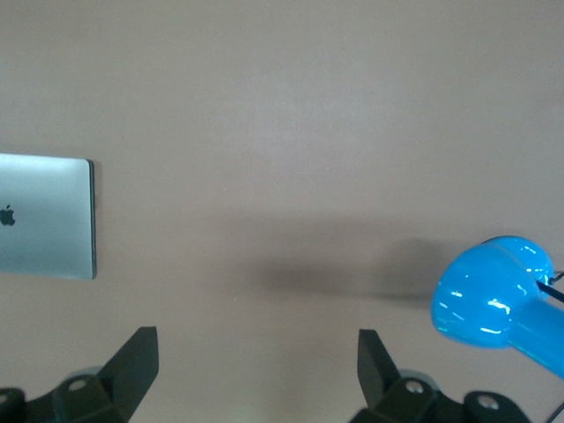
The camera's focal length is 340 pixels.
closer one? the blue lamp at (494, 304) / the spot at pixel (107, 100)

I'd say the blue lamp at (494, 304).

